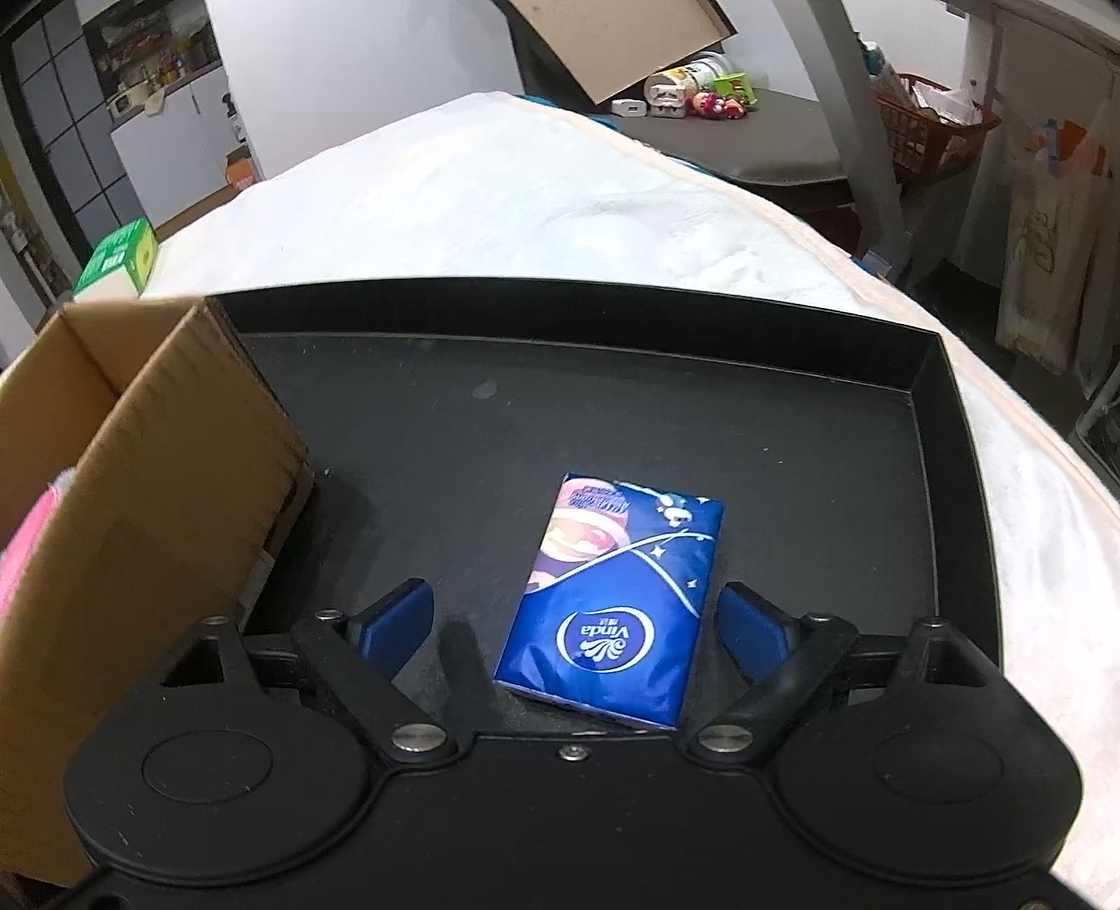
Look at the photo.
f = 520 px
### how wide the blue tissue packet is?
Around 4.5 centimetres

### Which is at a greater distance from the camera, the box located at (188,459) or the black plastic tray?
The black plastic tray

